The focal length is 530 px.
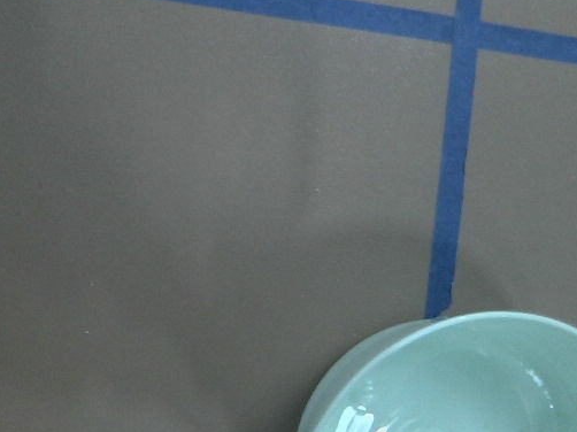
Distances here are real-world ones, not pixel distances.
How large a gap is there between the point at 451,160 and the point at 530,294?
59 mm

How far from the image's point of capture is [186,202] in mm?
180

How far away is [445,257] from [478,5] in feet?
0.301

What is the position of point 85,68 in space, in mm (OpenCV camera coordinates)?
(-67, -49, 174)

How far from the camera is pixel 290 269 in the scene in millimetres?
186

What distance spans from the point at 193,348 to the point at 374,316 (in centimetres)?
6.4

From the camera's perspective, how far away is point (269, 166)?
7.25 inches

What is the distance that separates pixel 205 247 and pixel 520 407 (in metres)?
0.130

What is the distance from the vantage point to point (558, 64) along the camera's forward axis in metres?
0.200

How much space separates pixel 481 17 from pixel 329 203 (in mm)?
87

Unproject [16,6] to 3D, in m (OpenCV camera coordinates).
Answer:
(-0.088, -0.068, 0.171)

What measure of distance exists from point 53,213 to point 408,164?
123 mm

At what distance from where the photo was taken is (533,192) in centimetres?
20.0

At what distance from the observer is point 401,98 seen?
0.191 meters

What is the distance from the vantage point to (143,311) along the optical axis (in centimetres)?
17.8

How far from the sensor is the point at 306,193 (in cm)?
18.6

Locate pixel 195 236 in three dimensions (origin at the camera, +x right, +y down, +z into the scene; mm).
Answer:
(-31, 7, 181)

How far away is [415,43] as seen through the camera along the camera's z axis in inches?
7.54
